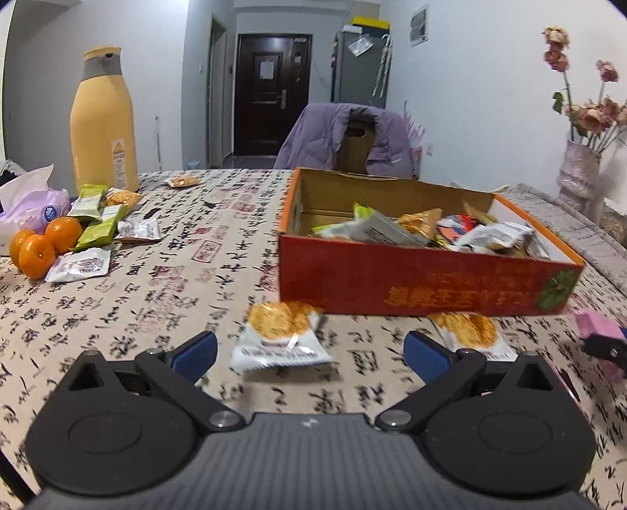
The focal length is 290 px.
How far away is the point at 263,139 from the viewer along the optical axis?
433.1cm

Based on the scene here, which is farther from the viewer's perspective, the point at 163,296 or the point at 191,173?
the point at 191,173

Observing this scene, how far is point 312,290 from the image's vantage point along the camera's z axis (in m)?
0.227

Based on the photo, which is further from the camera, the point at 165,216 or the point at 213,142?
the point at 213,142

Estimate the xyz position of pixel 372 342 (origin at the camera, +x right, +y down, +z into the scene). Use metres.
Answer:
(0.046, 0.061, 0.214)

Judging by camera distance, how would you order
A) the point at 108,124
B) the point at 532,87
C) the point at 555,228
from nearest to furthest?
1. the point at 108,124
2. the point at 555,228
3. the point at 532,87

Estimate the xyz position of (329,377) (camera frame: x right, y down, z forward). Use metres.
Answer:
(0.012, 0.076, 0.183)

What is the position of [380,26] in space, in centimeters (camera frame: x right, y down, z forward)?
(72.8, -247.4, 229.5)

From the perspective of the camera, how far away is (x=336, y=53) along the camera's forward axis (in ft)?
8.035

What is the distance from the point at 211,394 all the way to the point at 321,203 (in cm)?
31.4

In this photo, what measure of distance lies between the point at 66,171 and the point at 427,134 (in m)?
3.462

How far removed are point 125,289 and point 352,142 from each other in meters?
1.109

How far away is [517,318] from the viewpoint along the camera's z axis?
241 mm

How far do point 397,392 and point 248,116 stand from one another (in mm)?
4733

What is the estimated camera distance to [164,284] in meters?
0.253

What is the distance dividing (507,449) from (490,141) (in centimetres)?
148.9

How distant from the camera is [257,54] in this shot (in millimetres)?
3641

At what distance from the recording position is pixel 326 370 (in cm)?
19.0

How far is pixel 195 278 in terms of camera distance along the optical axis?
0.268 m

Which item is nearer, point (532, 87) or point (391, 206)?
point (391, 206)

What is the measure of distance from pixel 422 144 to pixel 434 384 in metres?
2.171

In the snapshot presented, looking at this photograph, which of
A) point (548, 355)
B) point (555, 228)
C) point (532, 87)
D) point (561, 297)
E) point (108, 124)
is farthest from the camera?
point (532, 87)

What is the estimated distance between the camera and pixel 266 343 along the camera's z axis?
188 mm
